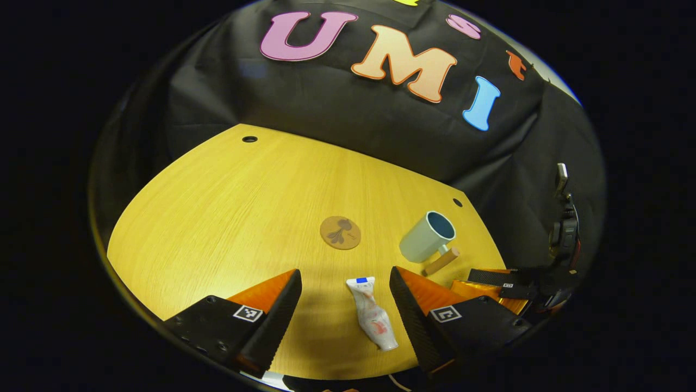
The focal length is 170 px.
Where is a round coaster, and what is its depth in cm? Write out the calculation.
Pixel: (339, 230)
Endpoints: (320, 232), (360, 232)
Size in the image = 360 - 320 = 40 px
Physical size ≈ 8.1 cm
Distance from the camera = focal length · physical size / size in the image = 170 · 8.1 / 40 = 34.4 cm
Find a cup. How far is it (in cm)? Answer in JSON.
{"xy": [426, 240], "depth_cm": 28.8}
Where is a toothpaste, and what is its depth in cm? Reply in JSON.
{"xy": [373, 319], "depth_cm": 19.8}
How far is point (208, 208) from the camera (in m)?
0.259
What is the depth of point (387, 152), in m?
0.655
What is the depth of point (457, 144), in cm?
60.2
